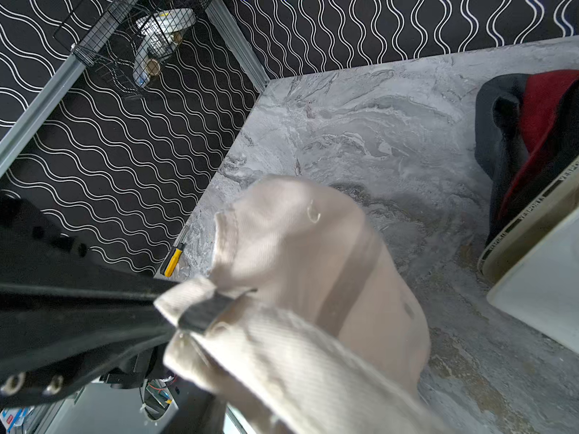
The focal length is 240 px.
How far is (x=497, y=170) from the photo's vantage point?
0.983 feet

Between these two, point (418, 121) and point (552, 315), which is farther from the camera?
point (418, 121)

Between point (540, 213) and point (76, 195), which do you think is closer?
point (540, 213)

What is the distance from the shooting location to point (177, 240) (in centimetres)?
69.5

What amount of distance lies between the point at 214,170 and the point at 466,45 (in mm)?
721

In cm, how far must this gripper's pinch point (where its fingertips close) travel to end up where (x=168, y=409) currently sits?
52.5

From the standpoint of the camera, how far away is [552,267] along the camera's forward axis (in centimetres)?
24.1

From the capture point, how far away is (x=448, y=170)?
420mm

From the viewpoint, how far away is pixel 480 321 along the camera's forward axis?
1.051 ft

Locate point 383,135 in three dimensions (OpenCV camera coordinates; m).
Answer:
(0.189, -0.158, 0.513)

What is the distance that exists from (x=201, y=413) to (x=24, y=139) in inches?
26.36

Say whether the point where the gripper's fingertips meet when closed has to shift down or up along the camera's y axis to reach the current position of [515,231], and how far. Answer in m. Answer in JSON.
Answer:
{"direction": "up", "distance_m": 0.037}

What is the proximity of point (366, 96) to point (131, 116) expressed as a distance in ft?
1.96

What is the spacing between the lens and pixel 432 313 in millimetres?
345

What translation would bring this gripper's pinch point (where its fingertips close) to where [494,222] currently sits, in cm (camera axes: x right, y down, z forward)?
(23.4, -4.4, 19.4)

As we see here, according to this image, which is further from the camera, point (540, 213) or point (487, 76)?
point (487, 76)

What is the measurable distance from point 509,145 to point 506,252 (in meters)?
0.14

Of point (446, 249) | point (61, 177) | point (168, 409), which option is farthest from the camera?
point (61, 177)

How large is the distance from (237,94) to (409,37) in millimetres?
538

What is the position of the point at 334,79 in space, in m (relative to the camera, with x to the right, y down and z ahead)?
(0.120, -0.355, 0.674)

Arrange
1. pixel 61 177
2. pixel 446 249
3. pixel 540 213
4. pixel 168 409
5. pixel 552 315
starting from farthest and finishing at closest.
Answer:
pixel 61 177 > pixel 168 409 > pixel 446 249 > pixel 552 315 > pixel 540 213

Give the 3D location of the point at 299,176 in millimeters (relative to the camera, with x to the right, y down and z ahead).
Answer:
(21, -89, 574)

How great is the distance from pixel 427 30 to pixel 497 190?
0.42 meters

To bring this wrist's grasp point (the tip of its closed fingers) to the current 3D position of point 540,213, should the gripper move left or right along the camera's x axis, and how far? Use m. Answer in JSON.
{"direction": "right", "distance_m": 0.217}

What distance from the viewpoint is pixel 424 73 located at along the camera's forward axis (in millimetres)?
534

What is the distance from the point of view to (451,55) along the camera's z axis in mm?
522

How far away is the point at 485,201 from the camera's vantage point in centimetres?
37.6
